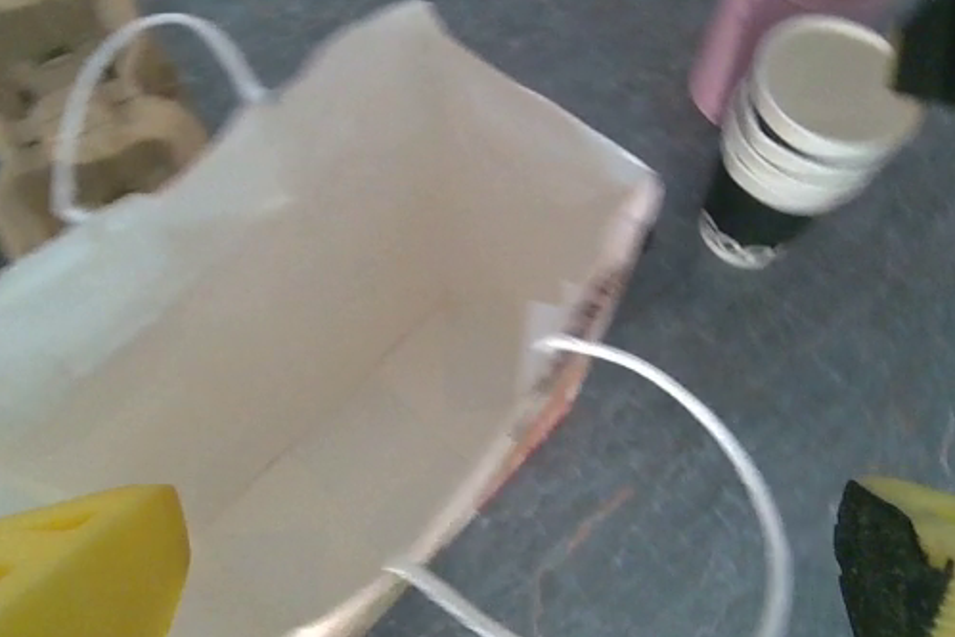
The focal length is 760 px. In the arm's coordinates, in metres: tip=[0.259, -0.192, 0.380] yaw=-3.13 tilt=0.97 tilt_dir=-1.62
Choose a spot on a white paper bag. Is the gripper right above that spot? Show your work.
White paper bag: at (288, 335)
Going straight down, the gripper lands at: (453, 635)
Gap right in the picture ≈ -0.084 m
Gap up in the picture ≈ 0.122 m
Picture right, in the arm's axes = (cos(yaw), sin(yaw)) = (cos(-3.13), sin(-3.13)) = (-1.000, -0.012)
Picture up, in the arm's axes = (-sin(yaw), cos(yaw)) = (0.012, -1.000)
Move = gap right × picture right + gap up × picture up = -0.084 × (-1.000, -0.012) + 0.122 × (0.012, -1.000) = (0.085, -0.121) m
Target = tip + move = (0.259, -0.192) + (0.085, -0.121) = (0.344, -0.313) m
Length of the move = √(0.085² + (-0.121)²) = 0.148 m
Lined up (within 0.02 m)? 0.148 ≥ 0.02, so no
